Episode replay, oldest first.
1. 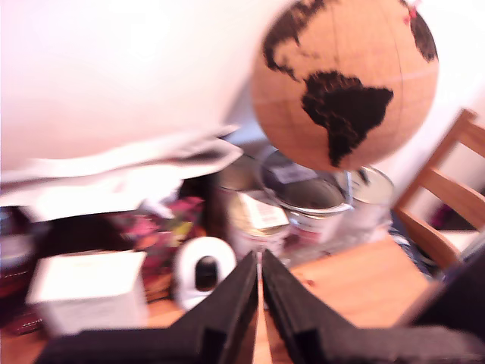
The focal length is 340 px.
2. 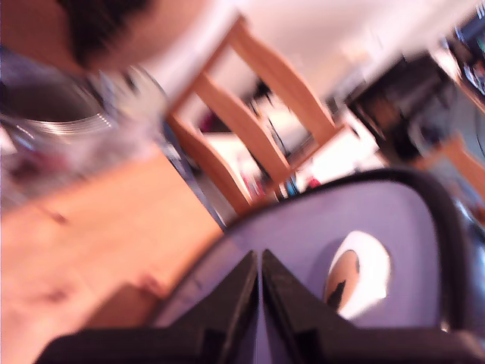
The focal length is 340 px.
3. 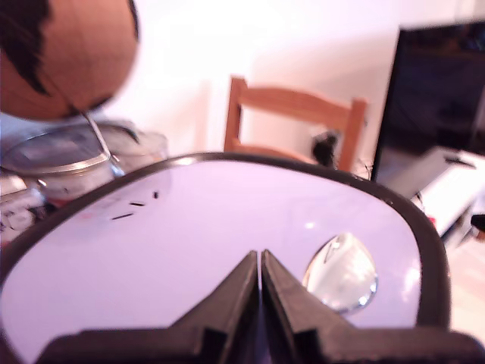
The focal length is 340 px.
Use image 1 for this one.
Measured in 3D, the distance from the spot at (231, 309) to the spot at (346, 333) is 3.7 centimetres.
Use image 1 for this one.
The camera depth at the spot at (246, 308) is 9.5 centimetres.
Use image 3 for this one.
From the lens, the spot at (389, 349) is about 5.2 centimetres away.
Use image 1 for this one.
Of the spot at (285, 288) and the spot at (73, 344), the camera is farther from the spot at (285, 288).
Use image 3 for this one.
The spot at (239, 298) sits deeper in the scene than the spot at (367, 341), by 3.9 centimetres.
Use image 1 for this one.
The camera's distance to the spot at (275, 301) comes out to 9.4 centimetres.
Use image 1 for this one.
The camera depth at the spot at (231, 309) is 8.7 centimetres.
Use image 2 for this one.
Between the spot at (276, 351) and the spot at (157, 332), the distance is 5.3 centimetres.
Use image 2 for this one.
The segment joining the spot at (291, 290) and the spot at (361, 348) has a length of 4.4 centimetres.
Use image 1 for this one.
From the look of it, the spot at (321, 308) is 8.7 centimetres from the camera.
